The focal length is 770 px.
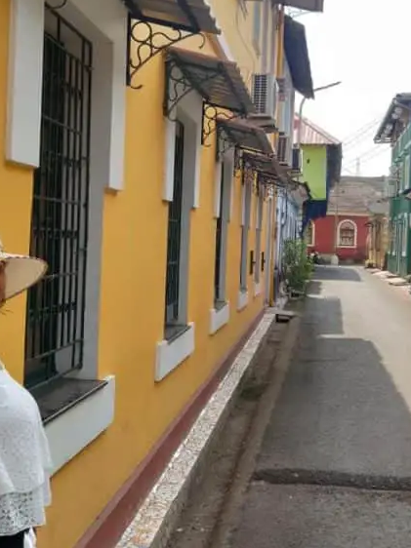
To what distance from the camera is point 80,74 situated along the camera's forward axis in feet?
12.1

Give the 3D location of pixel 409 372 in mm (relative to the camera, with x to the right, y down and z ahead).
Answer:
(2638, 1279, 10072)

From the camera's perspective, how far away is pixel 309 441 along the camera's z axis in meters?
6.62

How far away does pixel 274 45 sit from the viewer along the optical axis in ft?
49.6

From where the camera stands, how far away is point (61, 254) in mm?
3569

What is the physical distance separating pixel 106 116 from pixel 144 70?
93 centimetres

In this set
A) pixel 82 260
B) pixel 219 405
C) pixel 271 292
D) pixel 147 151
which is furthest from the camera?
pixel 271 292

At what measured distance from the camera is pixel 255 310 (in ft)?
44.9

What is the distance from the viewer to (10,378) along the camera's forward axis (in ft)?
6.71

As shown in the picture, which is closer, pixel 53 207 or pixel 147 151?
pixel 53 207

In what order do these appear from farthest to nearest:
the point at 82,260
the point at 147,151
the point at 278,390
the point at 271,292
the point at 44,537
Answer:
the point at 271,292
the point at 278,390
the point at 147,151
the point at 82,260
the point at 44,537

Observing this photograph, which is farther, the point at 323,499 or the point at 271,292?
the point at 271,292

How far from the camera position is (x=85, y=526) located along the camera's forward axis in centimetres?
363

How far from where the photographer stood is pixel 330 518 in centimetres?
484

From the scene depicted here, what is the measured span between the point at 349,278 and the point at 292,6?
2077cm

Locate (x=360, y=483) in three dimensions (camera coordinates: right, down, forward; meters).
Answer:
(1.10, 1.48, 5.54)

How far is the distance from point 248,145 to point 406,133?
25009mm

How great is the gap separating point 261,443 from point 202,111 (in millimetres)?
2825

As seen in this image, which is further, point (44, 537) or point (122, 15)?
point (122, 15)

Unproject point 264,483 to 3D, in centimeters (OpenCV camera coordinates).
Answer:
(41, 147, 550)

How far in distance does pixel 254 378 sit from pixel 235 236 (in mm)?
1893

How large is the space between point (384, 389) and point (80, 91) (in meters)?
6.23

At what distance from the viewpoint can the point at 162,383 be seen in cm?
539
